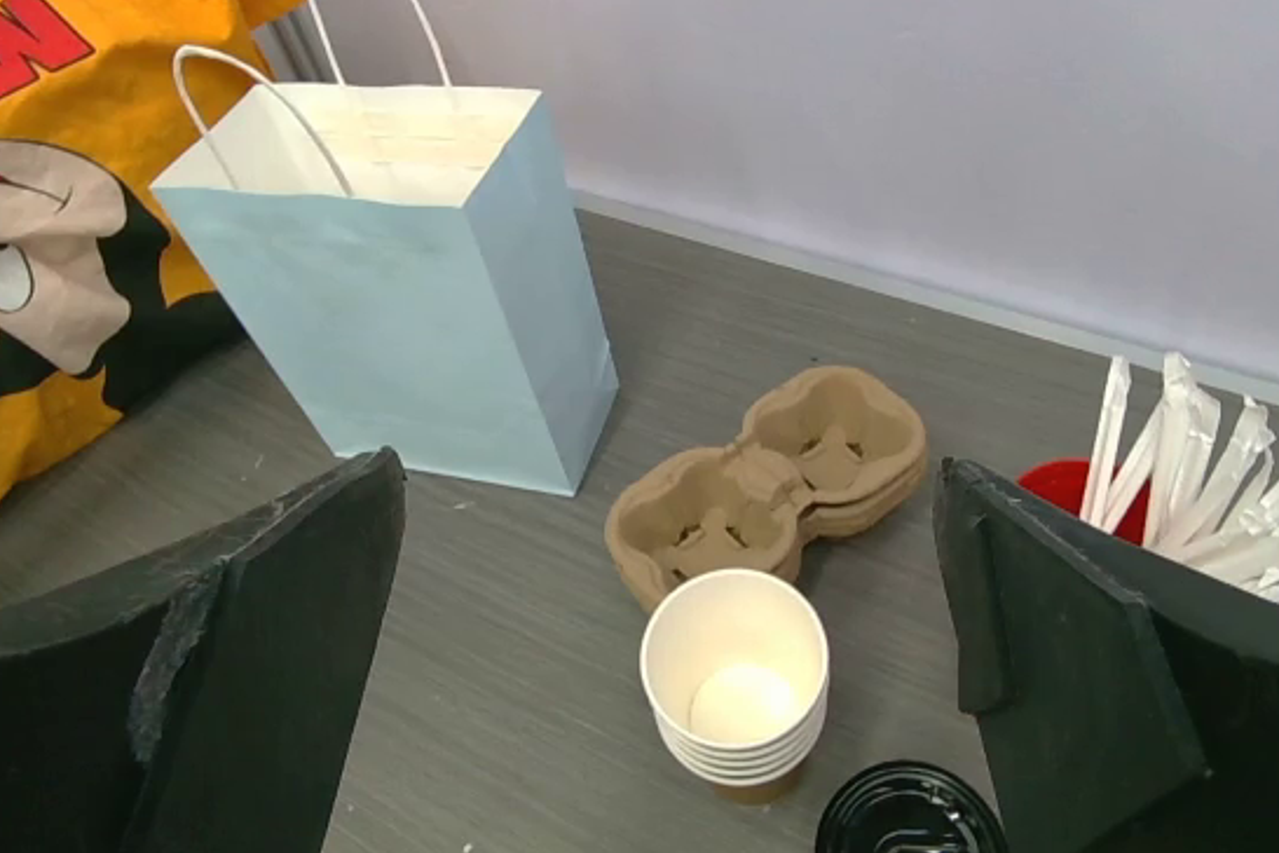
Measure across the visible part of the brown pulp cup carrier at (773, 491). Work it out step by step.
True size ≈ 21.9 cm
Endpoints: (628, 587), (908, 403)
Apparent size = √((908 − 628)² + (587 − 403)²) = 335 px
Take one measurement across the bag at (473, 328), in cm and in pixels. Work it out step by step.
True size ≈ 32.9 cm
Endpoints: (305, 85), (580, 481)
Apparent size = √((580 − 305)² + (481 − 85)²) = 482 px
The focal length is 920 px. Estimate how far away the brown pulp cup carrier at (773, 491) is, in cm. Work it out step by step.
Distance = focal length × true size / apparent size = 920 × 21.9 / 335 = 60.1 cm
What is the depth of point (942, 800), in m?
0.439
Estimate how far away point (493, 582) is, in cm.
63.9
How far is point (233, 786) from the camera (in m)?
0.094
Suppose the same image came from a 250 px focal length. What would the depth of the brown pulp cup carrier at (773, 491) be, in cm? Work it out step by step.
Distance = focal length × true size / apparent size = 250 × 21.9 / 335 = 16.3 cm
